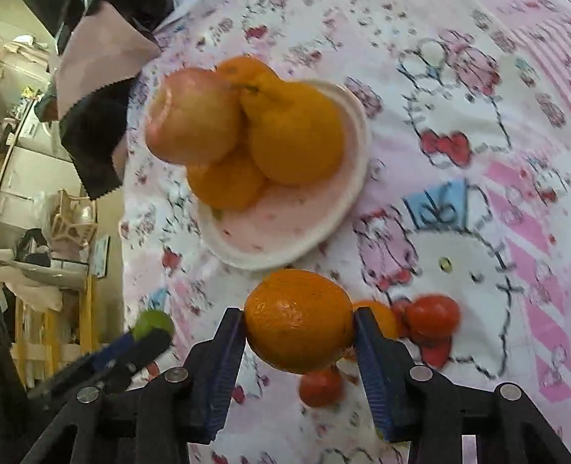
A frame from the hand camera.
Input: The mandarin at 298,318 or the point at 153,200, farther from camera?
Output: point at 153,200
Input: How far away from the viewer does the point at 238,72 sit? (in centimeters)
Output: 24.7
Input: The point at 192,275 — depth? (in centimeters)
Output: 32.6
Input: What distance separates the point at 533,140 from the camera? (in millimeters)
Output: 160
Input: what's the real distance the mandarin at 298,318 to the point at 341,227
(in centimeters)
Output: 15.2
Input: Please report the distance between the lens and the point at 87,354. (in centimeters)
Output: 20.0
